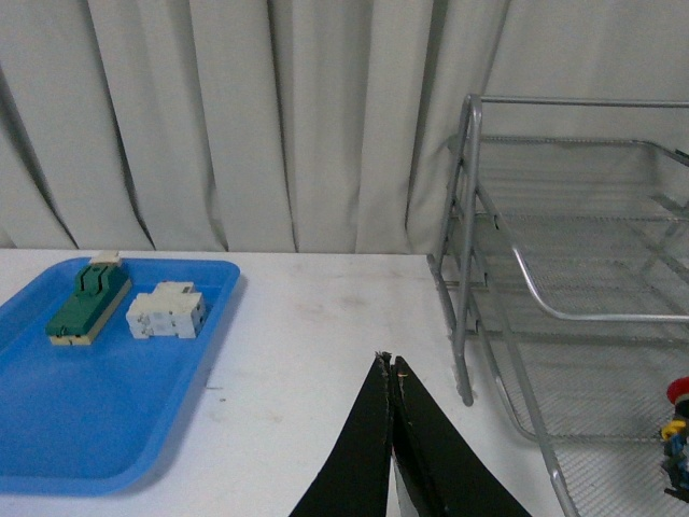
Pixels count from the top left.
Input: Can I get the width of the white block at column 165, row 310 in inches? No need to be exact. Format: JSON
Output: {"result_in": 3}
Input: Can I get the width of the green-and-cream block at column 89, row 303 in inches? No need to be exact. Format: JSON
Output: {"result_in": 2}
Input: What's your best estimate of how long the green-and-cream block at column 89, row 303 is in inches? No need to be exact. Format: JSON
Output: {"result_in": 5}
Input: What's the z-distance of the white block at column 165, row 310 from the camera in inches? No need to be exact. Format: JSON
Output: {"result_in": 20}
